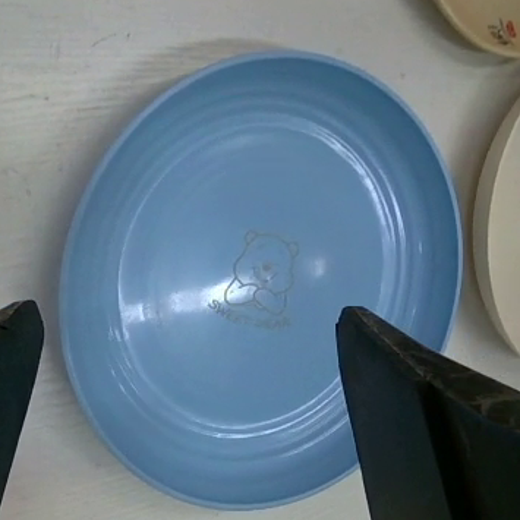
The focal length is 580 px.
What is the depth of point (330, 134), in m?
0.267
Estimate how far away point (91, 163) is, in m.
0.231
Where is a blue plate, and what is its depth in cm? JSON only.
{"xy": [262, 277], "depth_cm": 26.8}
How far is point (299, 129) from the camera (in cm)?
26.1
